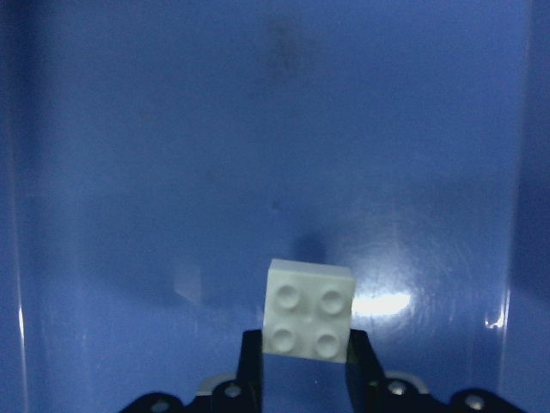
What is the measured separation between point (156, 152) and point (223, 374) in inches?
3.55

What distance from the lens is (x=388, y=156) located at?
168 mm

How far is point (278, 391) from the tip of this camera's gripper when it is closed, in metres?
0.033

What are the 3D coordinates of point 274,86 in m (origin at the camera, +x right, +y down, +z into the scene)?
(-0.002, -0.049, 0.164)

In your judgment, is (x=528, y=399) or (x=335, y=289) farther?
(x=528, y=399)

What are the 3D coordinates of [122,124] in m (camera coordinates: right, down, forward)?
(-0.063, -0.033, 0.161)

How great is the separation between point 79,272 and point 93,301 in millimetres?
14

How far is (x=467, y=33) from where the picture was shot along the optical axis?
16.6 centimetres

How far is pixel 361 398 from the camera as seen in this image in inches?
5.15

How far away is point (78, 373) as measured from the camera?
6.69 inches

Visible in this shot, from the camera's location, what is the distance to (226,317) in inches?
6.81

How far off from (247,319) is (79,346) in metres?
0.072

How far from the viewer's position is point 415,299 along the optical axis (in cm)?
17.8

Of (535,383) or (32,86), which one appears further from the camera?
(535,383)

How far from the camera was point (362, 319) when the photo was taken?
0.178 metres

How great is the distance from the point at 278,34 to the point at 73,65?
8.3 cm

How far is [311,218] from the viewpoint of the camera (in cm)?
17.0

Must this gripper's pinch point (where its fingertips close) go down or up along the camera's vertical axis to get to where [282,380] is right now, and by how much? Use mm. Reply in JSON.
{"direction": "down", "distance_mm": 20}

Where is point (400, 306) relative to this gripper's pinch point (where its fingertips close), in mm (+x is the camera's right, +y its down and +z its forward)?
(43, -13, 17)

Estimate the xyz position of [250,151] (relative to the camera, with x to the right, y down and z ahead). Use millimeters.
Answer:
(-12, -22, 165)

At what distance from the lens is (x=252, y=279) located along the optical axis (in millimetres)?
172

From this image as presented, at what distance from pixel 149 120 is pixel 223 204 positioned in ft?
0.148

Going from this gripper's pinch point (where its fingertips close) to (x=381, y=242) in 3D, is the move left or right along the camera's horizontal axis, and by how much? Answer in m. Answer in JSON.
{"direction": "right", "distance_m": 0.033}

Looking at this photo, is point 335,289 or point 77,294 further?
point 77,294

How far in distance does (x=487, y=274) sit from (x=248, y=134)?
0.404 feet
